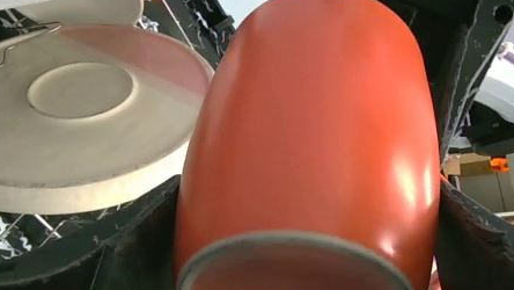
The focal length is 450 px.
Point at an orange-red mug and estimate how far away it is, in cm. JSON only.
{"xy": [307, 208], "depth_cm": 9.3}
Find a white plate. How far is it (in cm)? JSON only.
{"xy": [80, 127], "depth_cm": 30.1}
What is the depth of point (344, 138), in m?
0.104
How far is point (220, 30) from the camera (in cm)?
70.5
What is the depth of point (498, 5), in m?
0.190
